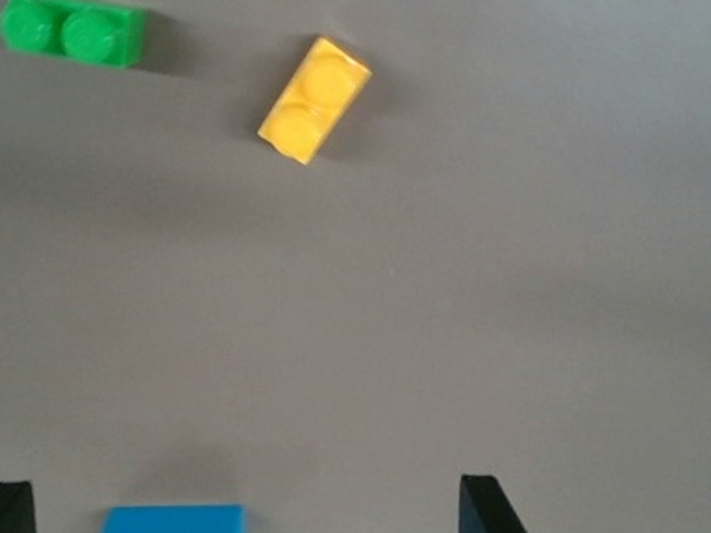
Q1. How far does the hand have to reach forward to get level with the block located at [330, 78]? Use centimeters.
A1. Approximately 21.6 centimeters.

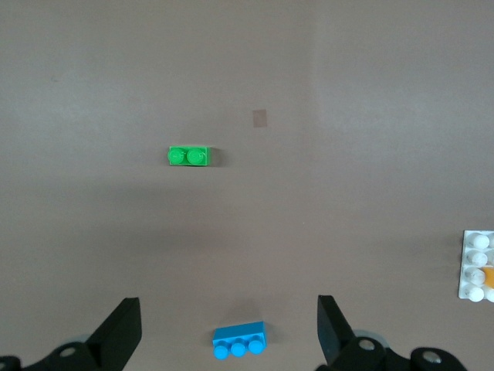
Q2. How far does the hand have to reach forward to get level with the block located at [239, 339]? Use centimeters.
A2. Approximately 35.2 centimeters.

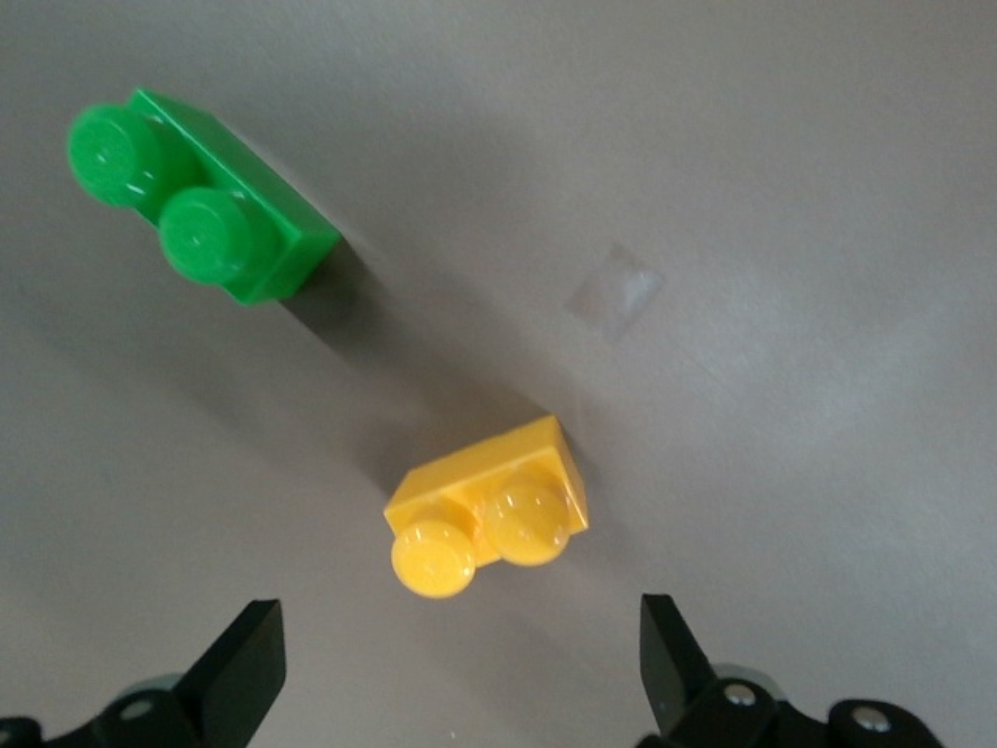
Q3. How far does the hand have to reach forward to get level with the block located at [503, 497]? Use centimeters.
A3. Approximately 2.9 centimeters.

